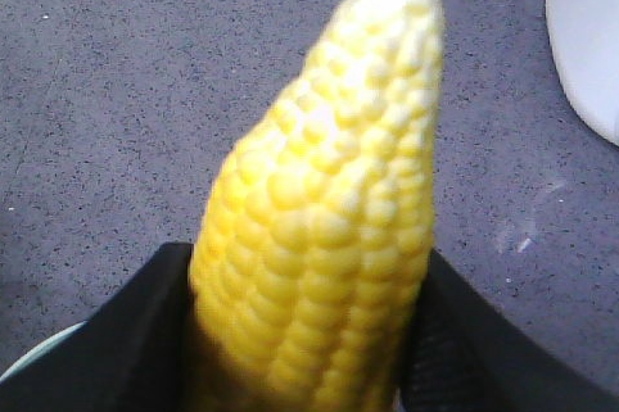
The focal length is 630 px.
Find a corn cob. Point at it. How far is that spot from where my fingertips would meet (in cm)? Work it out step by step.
Where the fingertips would meet: at (299, 290), depth ≈ 12.0 cm
Corn cob: at (312, 248), depth ≈ 9.2 cm
Forward = object depth - fingertip depth = 9.2 - 12.0 = -2.8 cm
Right of the fingertips ≈ 0.2 cm
Down from the fingertips ≈ -1.3 cm
Distance = √(forward² + right² + down²) = √((-2.8)² + 0.2² + (-1.3)²) = 3.1 cm
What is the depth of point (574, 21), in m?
0.46
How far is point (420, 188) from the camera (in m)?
0.10
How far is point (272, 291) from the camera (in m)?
0.09
